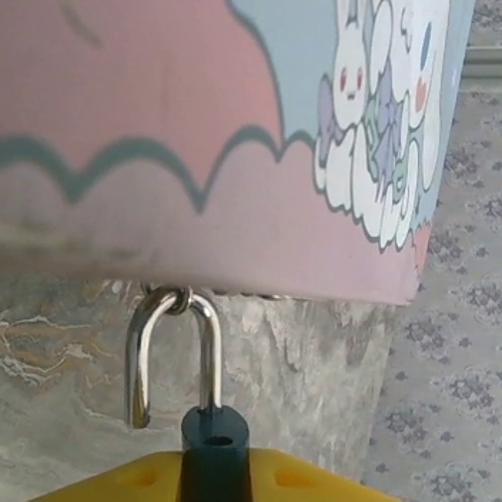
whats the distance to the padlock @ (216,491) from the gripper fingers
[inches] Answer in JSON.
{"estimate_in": 0.5}

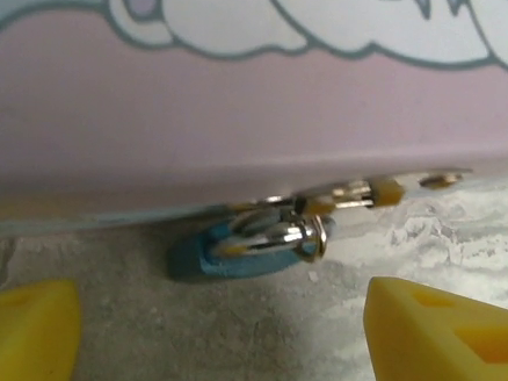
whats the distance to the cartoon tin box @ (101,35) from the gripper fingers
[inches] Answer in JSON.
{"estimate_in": 2.9}

